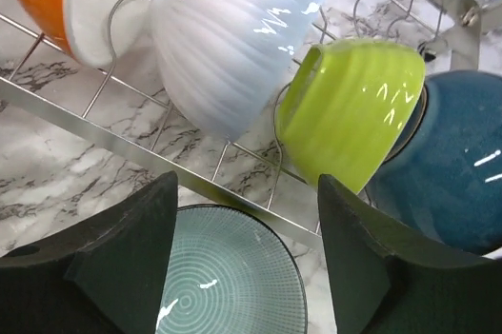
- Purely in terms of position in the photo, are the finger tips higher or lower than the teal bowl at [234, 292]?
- higher
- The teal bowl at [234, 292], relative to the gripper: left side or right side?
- left
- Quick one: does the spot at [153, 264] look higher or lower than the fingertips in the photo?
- lower
